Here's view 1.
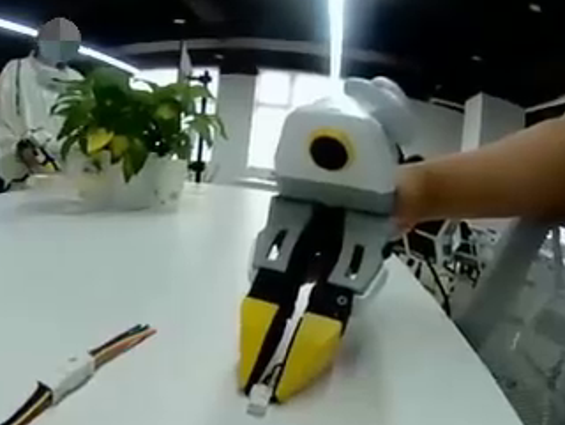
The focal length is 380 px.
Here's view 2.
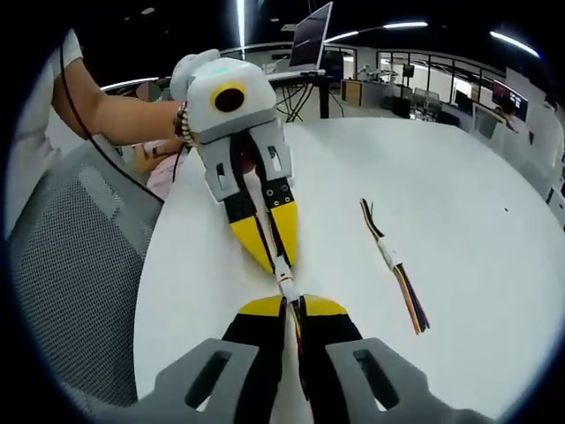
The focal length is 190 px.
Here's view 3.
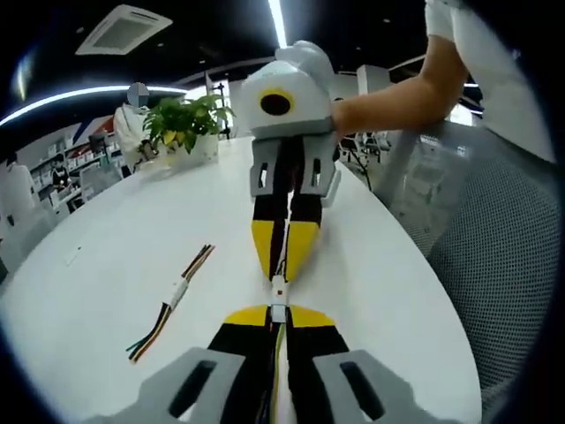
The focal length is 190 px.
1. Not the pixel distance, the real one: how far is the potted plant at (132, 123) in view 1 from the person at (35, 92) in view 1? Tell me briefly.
I get 101.0 cm.
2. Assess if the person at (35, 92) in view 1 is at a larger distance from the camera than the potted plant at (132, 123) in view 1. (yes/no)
yes
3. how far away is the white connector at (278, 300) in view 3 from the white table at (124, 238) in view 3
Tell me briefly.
30.2 cm or so.
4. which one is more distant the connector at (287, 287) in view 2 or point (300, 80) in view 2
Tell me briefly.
Point (300, 80) in view 2 is the more distant one.
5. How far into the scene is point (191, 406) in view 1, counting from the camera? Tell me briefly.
Roughly 15.4 cm.
